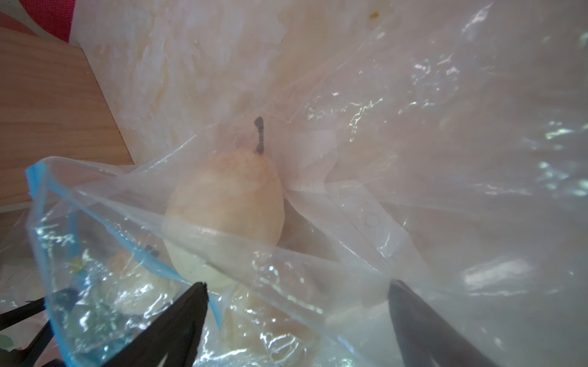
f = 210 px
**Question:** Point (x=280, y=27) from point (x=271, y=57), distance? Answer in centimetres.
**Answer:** roughly 1.8 cm

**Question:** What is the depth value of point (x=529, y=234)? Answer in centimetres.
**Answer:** Maybe 9.9 cm.

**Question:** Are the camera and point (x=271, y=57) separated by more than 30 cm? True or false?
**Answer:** False.

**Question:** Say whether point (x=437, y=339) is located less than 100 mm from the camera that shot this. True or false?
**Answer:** True.

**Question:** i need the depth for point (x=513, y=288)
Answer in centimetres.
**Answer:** I'd estimate 10.4 cm.

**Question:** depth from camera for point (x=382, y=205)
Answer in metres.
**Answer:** Its depth is about 0.128 m.

